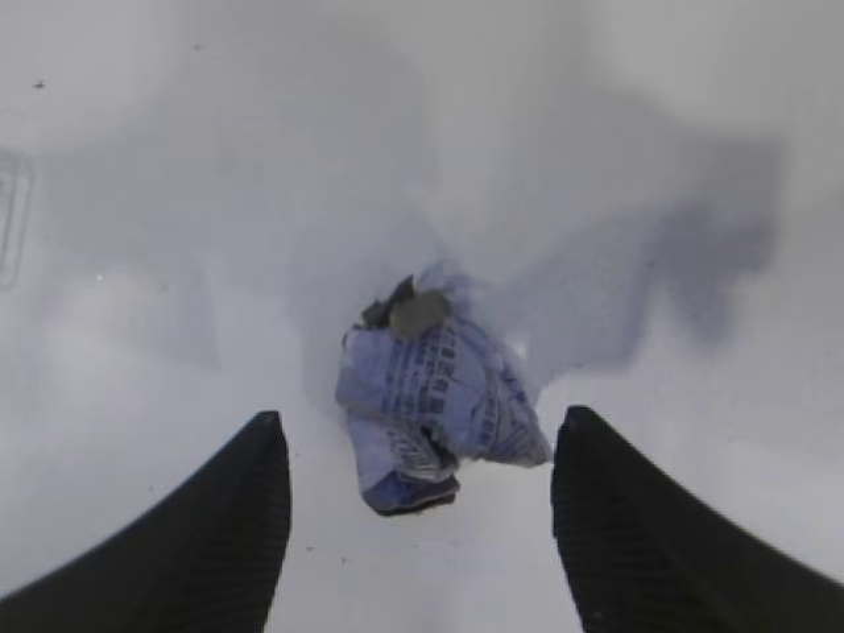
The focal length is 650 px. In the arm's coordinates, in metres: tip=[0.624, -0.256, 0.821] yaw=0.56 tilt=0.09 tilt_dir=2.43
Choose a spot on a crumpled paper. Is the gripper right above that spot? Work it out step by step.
Crumpled paper: at (437, 397)
Spot straight below the gripper: (418, 424)
Offset right in the image ≈ 0.004 m
Offset up in the image ≈ 0.005 m
Image right, in the arm's axes = (cos(yaw), sin(yaw)) = (cos(0.56), sin(0.56)) = (0.847, 0.531)
Image up, in the arm's axes = (-sin(yaw), cos(yaw)) = (-0.531, 0.847)
Move = offset right · image right + offset up · image up = 0.004 · (0.847, 0.531) + 0.005 · (-0.531, 0.847) = (0.001, 0.006) m
Target = tip + move = (0.624, -0.256) + (0.001, 0.006) = (0.625, -0.250) m
Length of the move = √(0.001² + 0.006²) = 0.006 m
Lined up (within 0.02 m)? 0.006 < 0.02, so yes
